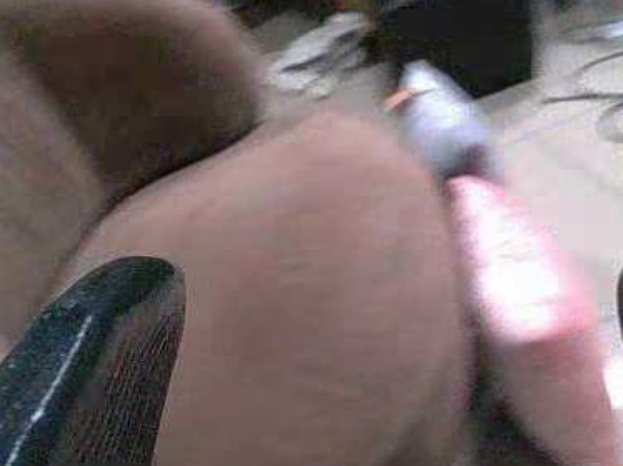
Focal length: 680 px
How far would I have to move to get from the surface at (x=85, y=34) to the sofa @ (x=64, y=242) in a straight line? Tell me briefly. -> I get 29.2 cm.
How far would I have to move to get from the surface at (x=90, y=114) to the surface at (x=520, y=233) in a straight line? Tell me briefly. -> I get 61.6 cm.
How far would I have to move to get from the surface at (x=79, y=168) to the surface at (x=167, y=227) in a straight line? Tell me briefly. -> I get 16.3 cm.
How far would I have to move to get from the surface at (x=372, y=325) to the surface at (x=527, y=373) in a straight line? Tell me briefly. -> I get 16.3 cm.
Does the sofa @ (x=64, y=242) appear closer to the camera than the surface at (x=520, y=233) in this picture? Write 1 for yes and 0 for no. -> 0
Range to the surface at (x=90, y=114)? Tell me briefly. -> I'd say 98.2 cm.
